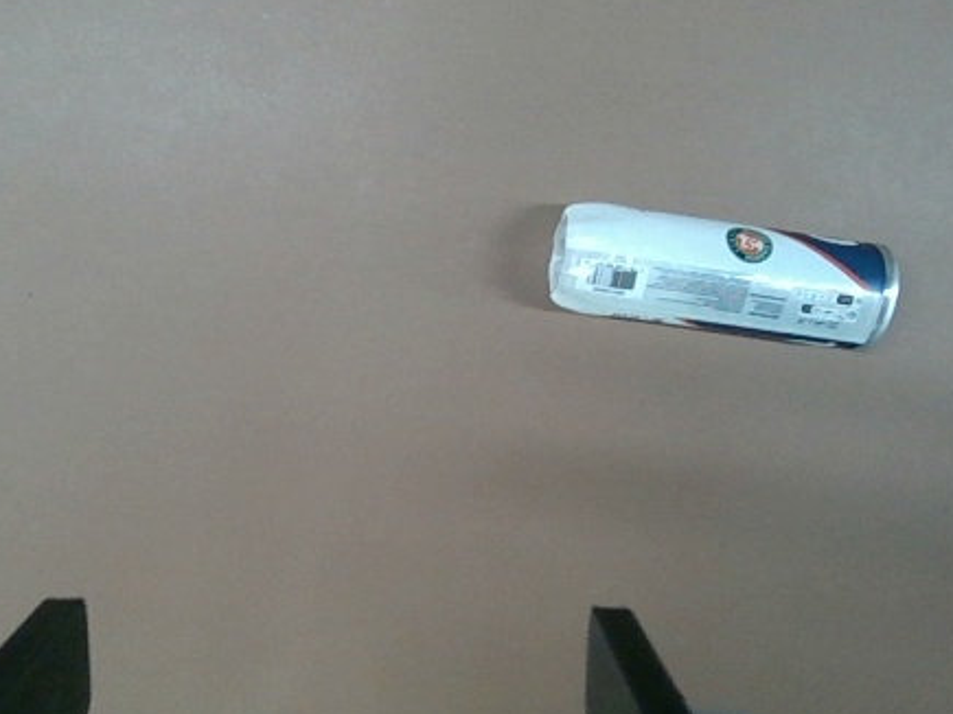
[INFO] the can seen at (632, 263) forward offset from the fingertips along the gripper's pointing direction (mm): 390
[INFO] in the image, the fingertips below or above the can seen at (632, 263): below
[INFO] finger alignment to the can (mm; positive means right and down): 164, -73
